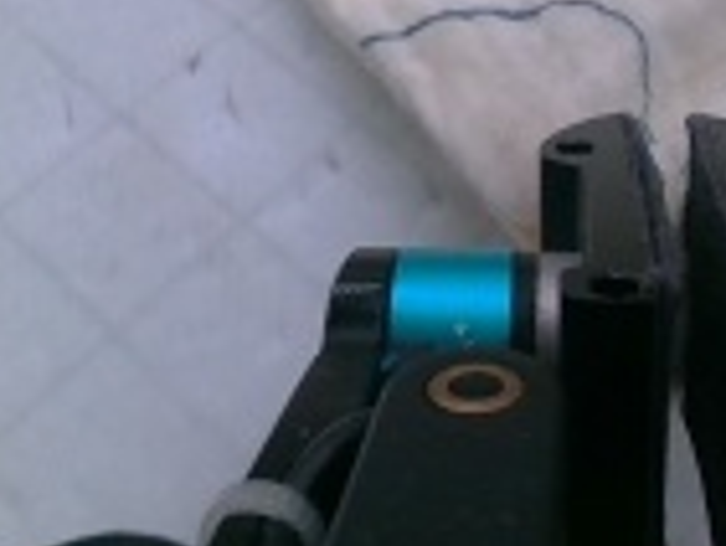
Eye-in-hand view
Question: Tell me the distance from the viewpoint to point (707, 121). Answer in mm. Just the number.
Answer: 107

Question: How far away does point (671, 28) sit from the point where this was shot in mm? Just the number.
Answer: 134

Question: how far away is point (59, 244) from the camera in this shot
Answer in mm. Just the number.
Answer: 141

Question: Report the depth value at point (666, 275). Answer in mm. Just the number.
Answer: 80

